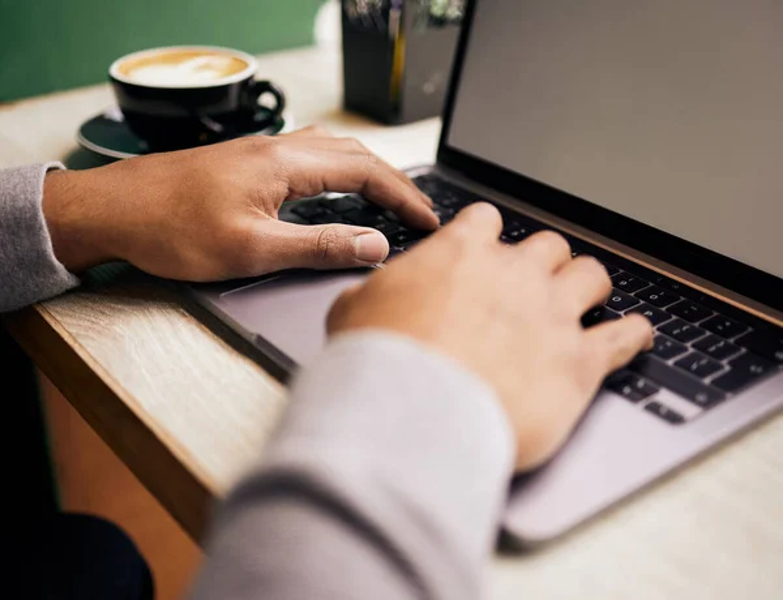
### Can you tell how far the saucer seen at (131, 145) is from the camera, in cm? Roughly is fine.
73 centimetres

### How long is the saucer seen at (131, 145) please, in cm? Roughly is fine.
14 centimetres

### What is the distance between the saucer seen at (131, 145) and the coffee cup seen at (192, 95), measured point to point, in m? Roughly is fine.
0.06 metres

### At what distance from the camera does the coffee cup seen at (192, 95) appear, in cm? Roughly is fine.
70 centimetres

